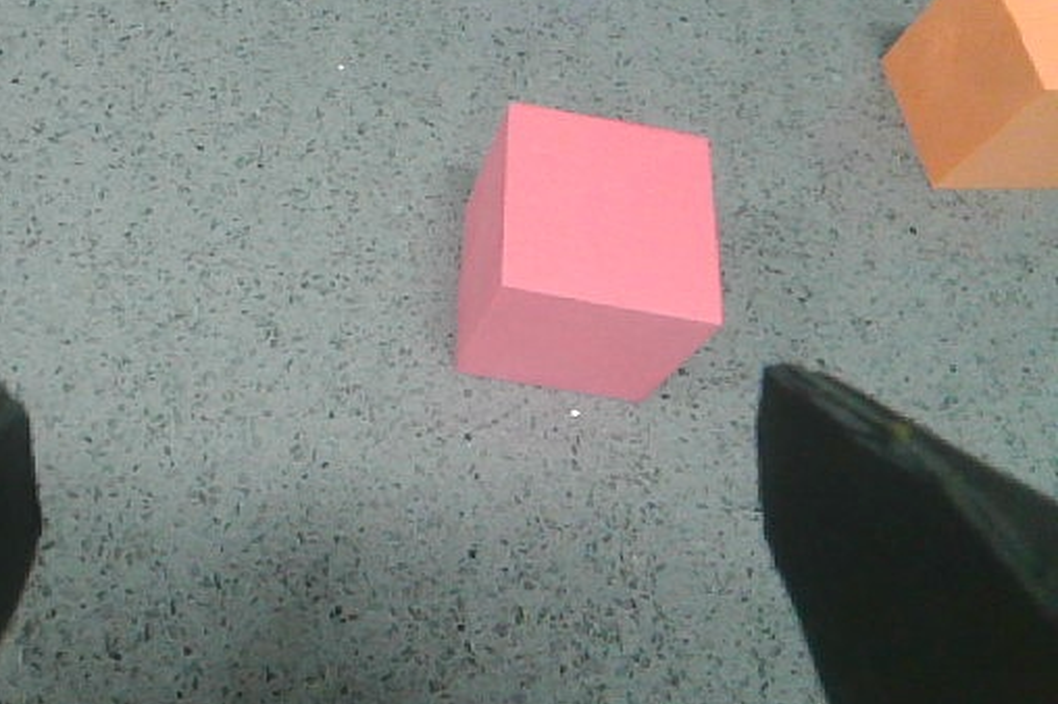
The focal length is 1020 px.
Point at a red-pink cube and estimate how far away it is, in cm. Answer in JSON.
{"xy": [588, 296], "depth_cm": 26.1}
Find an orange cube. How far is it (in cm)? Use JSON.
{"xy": [971, 69], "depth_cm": 35.8}
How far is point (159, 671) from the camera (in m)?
0.256
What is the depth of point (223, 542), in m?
0.273
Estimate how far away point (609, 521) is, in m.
0.293
